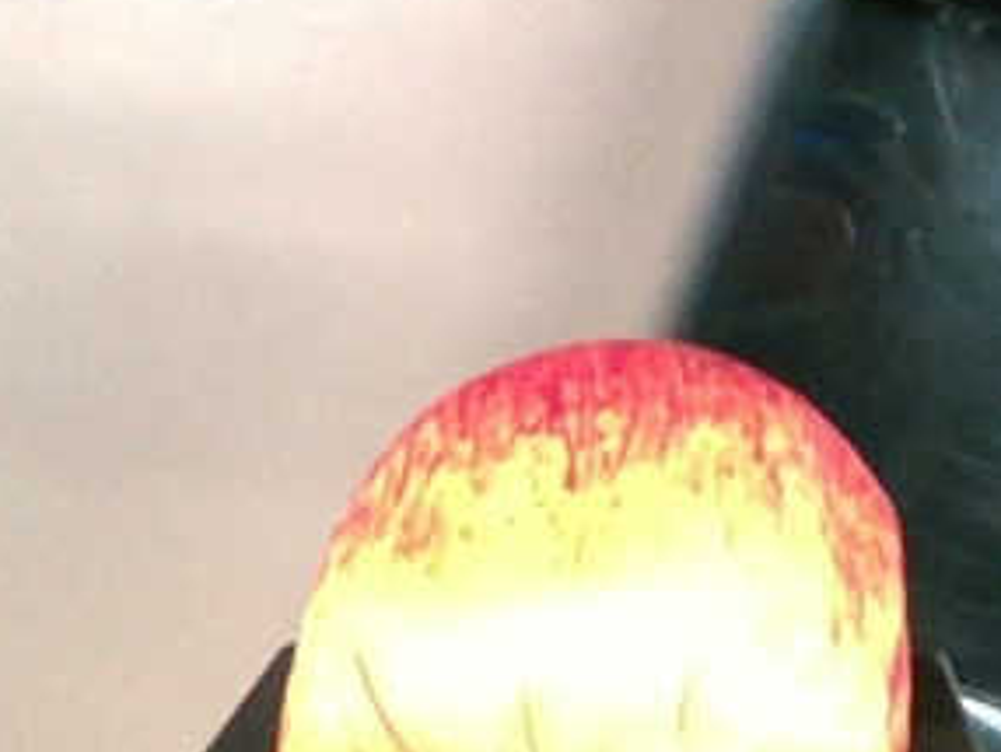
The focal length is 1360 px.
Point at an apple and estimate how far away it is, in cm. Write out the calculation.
Location: (593, 736)
Opposite edges: (285, 703), (908, 703)
Size in pixels = 908 - 285 = 623 px
True size: about 6.1 cm
Depth = focal length * true size / size in pixels = 1360 * 6.1 / 623 = 13.3 cm
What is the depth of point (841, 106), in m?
0.396
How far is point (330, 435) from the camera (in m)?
0.421
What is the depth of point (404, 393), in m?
0.418
